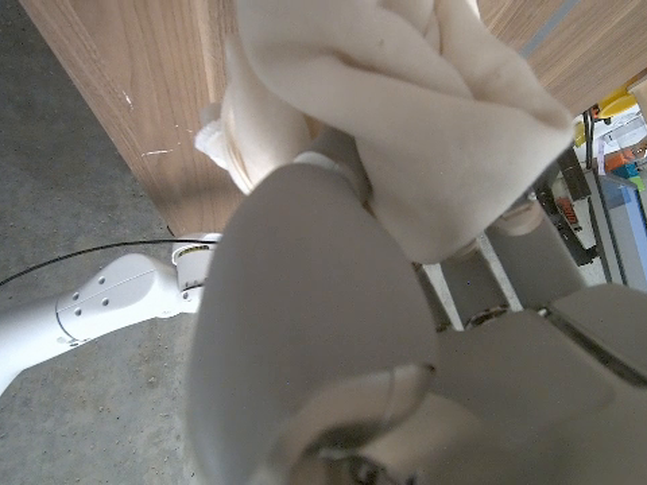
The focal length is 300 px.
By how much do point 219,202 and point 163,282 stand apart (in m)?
0.21

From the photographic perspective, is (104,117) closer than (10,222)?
Yes

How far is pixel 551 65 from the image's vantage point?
0.38 metres

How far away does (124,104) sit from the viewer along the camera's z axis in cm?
32.4

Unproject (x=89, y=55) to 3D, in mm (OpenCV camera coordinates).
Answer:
(-187, -138, 273)

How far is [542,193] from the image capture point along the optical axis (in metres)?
0.77

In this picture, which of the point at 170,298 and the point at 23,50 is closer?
the point at 170,298

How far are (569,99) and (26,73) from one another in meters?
1.28

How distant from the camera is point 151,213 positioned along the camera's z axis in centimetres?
89.4

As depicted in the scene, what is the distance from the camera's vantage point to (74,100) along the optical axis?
91.7cm

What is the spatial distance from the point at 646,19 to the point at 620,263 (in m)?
0.51

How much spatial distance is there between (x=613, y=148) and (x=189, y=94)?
3.885 ft

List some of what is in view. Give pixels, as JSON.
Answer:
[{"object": "cloth", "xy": [395, 123]}]

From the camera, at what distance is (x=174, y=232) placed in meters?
0.63

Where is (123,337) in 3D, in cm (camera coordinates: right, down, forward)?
(-49.8, 22.3, 80.4)

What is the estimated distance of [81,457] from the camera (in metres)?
0.72

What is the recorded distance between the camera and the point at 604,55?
0.38 metres

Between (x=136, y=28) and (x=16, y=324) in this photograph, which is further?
(x=16, y=324)
